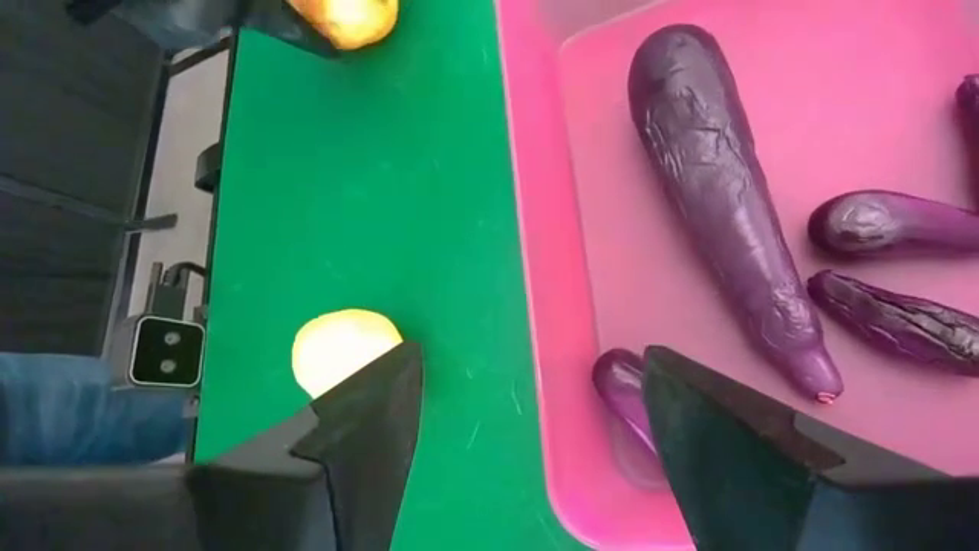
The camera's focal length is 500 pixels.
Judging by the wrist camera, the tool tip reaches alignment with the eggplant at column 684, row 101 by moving up.
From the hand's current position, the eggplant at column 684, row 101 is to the right.
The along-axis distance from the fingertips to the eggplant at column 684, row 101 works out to 11.5 centimetres.
